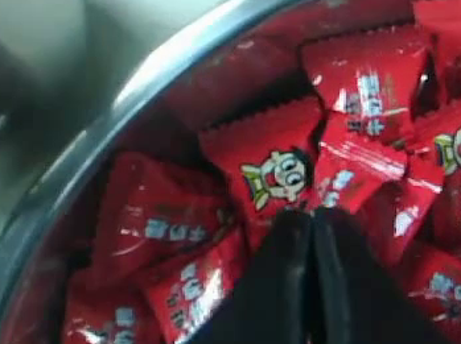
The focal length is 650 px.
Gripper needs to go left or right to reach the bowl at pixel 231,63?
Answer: left
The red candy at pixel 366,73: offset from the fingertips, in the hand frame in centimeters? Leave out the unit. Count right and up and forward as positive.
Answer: +1.2, +2.3, +3.5
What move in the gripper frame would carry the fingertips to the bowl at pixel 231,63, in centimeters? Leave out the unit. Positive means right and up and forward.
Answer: -1.7, +2.7, +3.0
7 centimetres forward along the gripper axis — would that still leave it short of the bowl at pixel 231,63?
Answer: nope
